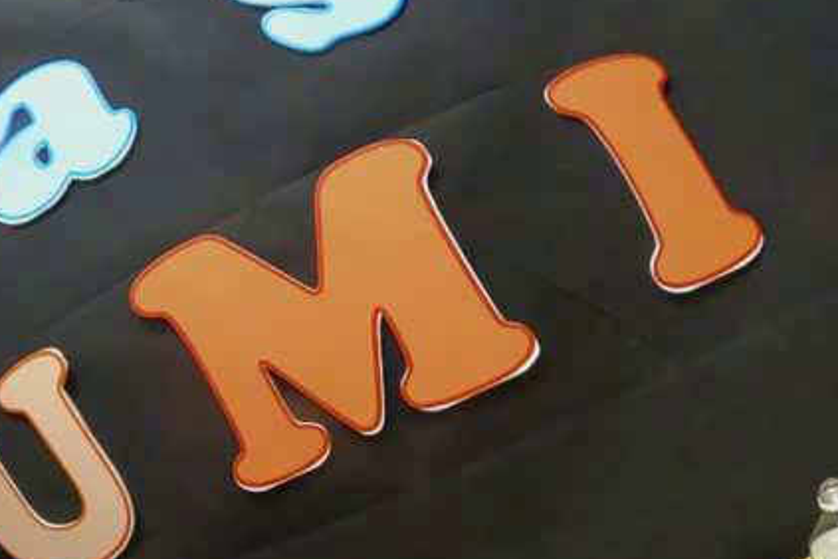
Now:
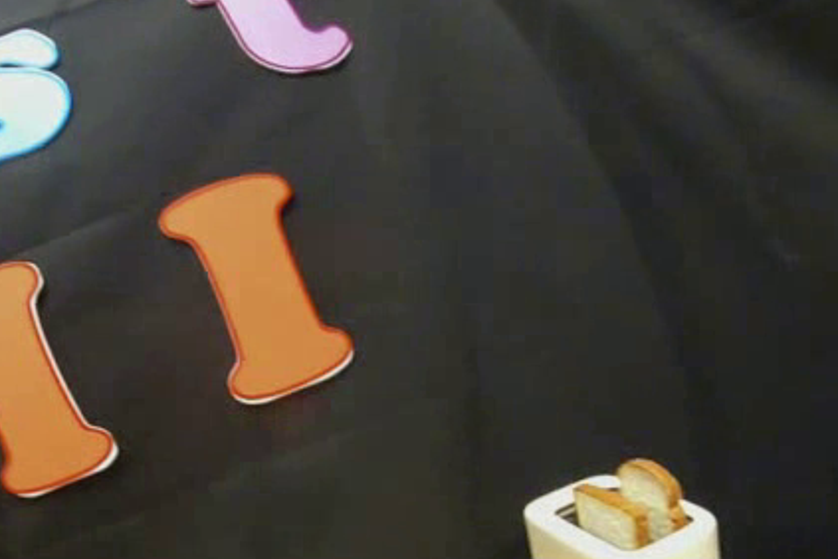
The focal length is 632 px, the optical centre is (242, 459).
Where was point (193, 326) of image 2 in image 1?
[603, 207]
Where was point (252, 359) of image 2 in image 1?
[672, 243]
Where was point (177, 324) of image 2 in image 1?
[585, 205]
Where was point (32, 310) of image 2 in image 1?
[425, 191]
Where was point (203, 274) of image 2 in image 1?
[604, 151]
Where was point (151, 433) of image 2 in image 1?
[566, 330]
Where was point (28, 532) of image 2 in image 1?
[427, 455]
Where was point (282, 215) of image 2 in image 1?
[664, 94]
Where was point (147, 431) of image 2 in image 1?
[562, 328]
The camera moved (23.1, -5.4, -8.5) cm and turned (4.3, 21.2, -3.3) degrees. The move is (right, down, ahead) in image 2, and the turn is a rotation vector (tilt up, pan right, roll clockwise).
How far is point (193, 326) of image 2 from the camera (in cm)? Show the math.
Same point in image 1: (603, 207)
Lens distortion: too large to triangulate
Estimated depth ~ 74.2 cm
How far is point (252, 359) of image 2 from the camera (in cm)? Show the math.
Same point in image 1: (672, 243)
Lens distortion: too large to triangulate
Estimated depth ~ 75.5 cm
